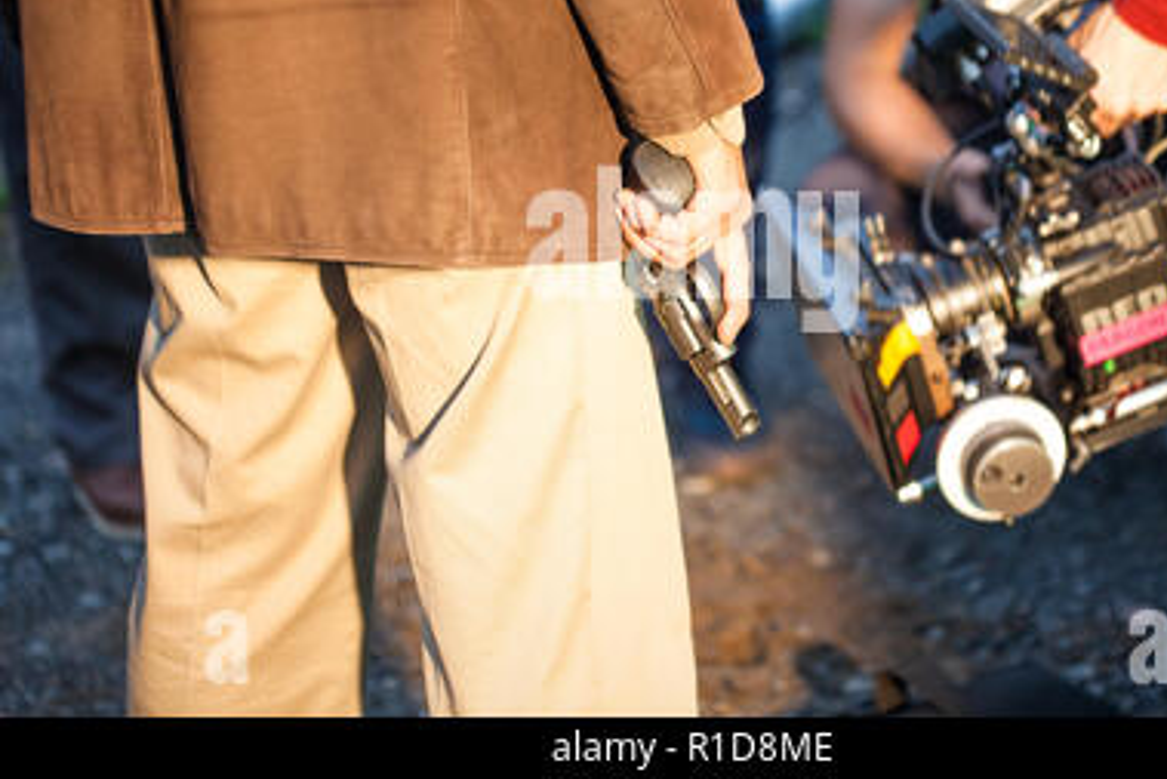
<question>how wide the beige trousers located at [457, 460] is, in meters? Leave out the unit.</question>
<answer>0.43</answer>
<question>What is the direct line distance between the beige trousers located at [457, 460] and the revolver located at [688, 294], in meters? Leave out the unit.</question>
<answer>0.22</answer>
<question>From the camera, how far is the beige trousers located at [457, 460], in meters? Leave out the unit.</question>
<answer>1.66</answer>
